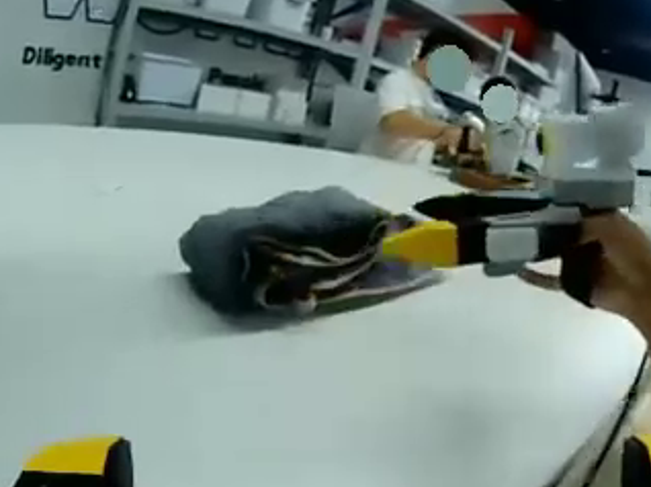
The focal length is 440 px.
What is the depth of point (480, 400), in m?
0.308
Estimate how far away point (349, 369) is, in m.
0.308
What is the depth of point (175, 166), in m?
0.738
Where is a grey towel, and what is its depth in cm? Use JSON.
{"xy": [299, 252], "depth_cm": 34.3}
